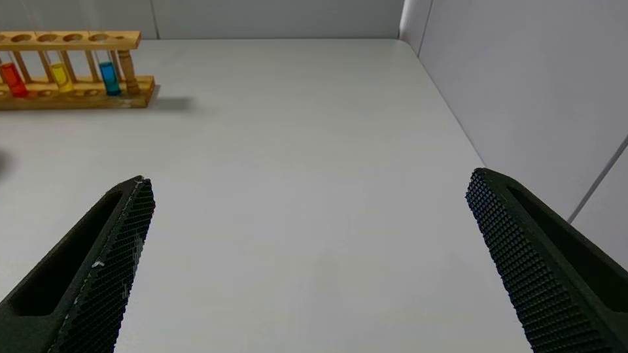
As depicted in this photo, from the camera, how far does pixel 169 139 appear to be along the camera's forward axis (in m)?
0.485

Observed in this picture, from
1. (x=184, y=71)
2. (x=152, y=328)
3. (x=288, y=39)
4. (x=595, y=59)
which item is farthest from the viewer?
(x=288, y=39)

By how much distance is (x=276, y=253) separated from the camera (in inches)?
14.20

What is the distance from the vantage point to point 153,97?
55.3cm

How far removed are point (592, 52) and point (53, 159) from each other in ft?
1.659

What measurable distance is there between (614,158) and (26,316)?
358mm

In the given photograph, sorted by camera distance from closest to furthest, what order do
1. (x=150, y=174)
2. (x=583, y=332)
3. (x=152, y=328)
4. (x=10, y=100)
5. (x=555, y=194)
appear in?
(x=583, y=332) → (x=152, y=328) → (x=555, y=194) → (x=150, y=174) → (x=10, y=100)

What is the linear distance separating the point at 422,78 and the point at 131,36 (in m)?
0.397

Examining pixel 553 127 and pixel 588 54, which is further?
pixel 553 127

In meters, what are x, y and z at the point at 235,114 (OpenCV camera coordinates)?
(-0.099, -0.078, 0.533)

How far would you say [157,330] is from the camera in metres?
0.293

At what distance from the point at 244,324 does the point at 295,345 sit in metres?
0.041

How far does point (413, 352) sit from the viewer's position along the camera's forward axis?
29.6cm

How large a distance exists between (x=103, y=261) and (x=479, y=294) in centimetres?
31.9

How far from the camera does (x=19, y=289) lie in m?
0.076

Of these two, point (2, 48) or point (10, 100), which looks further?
point (10, 100)

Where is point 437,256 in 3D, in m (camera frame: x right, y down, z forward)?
(0.105, 0.069, 0.371)

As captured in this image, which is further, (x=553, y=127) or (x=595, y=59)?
(x=553, y=127)

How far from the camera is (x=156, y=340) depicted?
11.31 inches

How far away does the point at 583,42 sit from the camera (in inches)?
13.54

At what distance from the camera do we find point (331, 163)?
468mm

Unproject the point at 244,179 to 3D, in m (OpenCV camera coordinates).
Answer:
(-0.072, 0.003, 0.436)

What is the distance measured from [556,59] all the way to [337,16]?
0.407m
